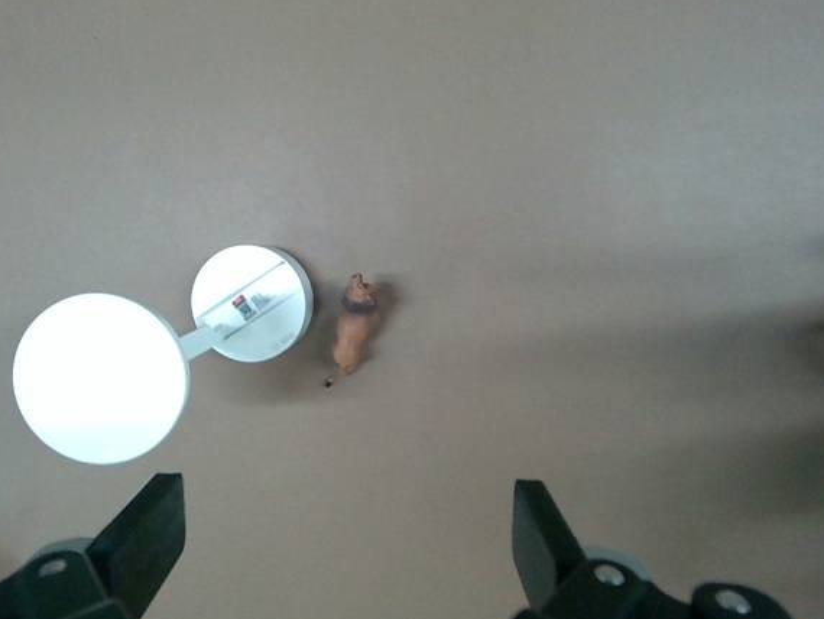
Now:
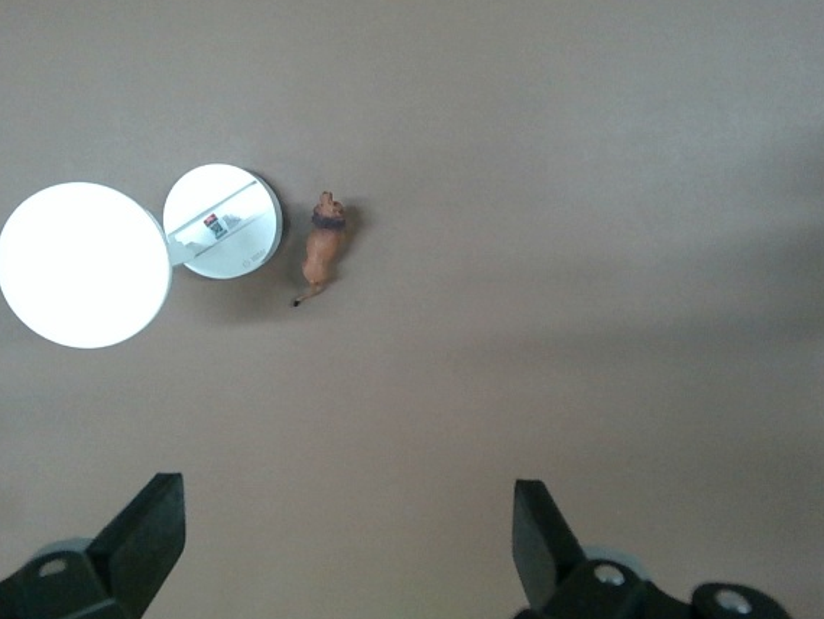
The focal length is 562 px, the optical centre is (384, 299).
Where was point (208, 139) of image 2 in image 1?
[236, 217]
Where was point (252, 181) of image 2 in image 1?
[280, 262]
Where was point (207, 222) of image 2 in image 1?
[236, 303]
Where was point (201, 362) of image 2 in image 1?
[233, 444]
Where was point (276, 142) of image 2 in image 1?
[305, 218]
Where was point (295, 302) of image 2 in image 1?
[327, 383]
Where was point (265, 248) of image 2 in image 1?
[294, 330]
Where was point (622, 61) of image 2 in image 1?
[674, 119]
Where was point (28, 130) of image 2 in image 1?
[61, 214]
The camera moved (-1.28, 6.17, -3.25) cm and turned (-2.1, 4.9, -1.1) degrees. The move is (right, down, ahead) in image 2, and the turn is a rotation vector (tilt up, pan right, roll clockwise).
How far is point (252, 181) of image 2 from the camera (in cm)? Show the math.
Same point in image 1: (280, 262)
Lens distortion: small
Corrected for the turn = (280, 262) rotated by (2.1, -4.9, 1.1) degrees = (230, 238)
Disparity in y = 238 - 181 = 57 px
Pixels from centre = 238 - 299 = -61 px
Depth = (focal length * move down - pixels from centre * move ahead) / disparity = (562 * 6.17 - (-61) * (-3.25)) / 57 = (3467.54 - 198.25) / 57 = 3269.29 / 57 = 57.4 cm
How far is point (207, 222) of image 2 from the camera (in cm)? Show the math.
Same point in image 1: (236, 303)
Lens distortion: small
Corrected for the turn = (236, 303) rotated by (2.1, -4.9, 1.1) degrees = (183, 279)
Disparity in y = 279 - 222 = 57 px
Pixels from centre = 279 - 299 = -20 px
Depth = (focal length * move down - pixels from centre * move ahead) / disparity = (562 * 6.17 - (-20) * (-3.25)) / 57 = (3467.54 - 65) / 57 = 3402.54 / 57 = 59.7 cm
